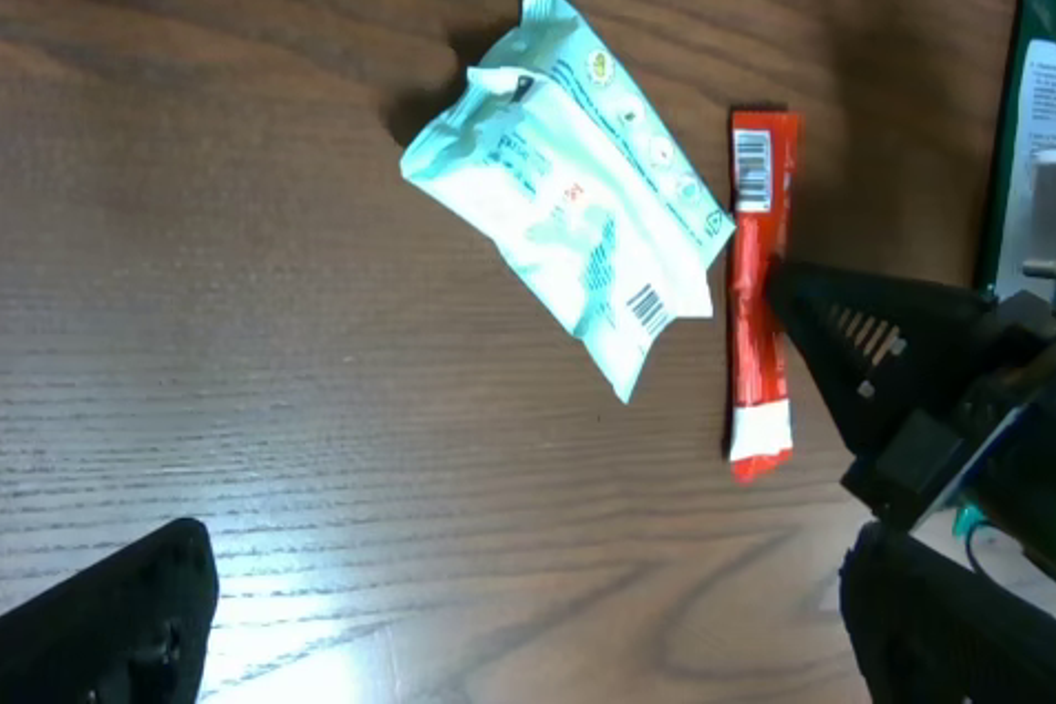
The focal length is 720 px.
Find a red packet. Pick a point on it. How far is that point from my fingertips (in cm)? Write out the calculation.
Where the fingertips would meet: pixel (515, 561), depth ≈ 9.5 cm
Red packet: pixel (762, 129), depth ≈ 29.8 cm
Ahead = object depth - fingertip depth = 29.8 - 9.5 = 20.3 cm
Right of the fingertips ≈ 10.0 cm
Down from the fingertips ≈ -10.7 cm
Straight-line distance = sqrt(ahead^2 + right^2 + down^2) = sqrt(20.3^2 + 10.0^2 + (-10.7)^2) = 25.0 cm
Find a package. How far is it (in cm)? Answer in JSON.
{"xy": [550, 160], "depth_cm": 22.9}
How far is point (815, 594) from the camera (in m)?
0.363
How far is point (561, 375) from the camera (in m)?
0.277
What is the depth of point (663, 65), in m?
0.275
